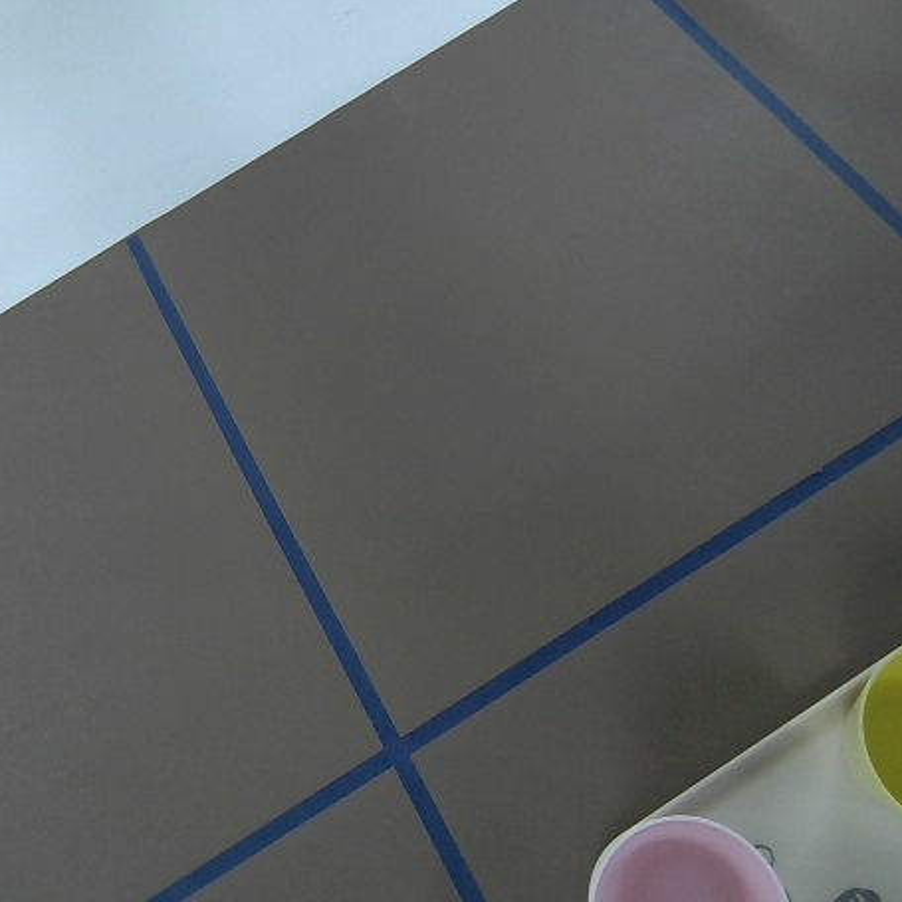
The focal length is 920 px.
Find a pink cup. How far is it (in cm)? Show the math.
Pixel: (675, 857)
Edge pixels: (599, 859), (764, 859)
Size in pixels = 764 - 599 = 165 px
True size ~ 7.7 cm
Depth = focal length * true size / size in pixels = 920 * 7.7 / 165 = 42.9 cm
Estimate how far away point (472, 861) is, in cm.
45.3
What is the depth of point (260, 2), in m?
0.862
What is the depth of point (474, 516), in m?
0.521
